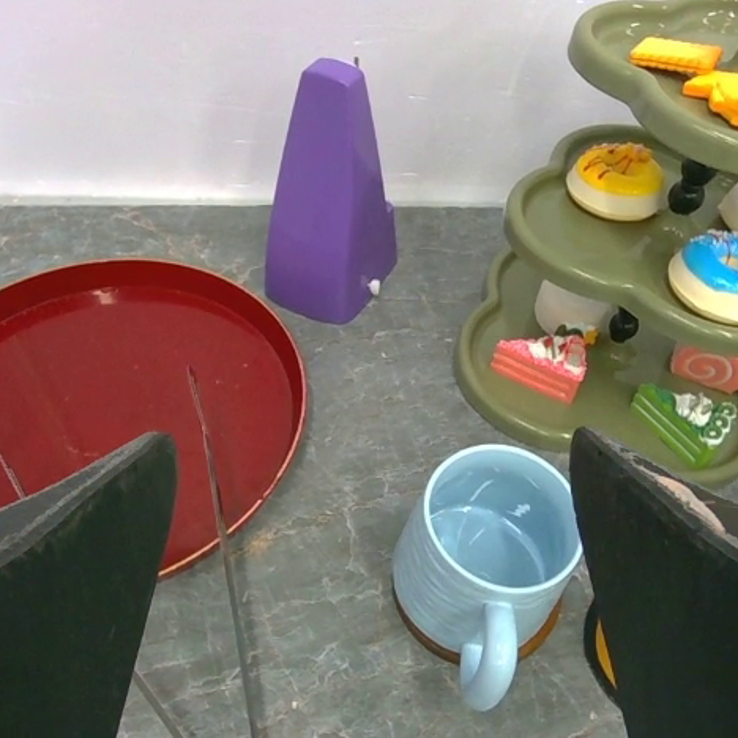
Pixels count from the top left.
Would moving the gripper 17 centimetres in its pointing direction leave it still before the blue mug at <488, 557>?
no
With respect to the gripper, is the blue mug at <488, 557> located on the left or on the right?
Measured against the claw, the blue mug at <488, 557> lies right.
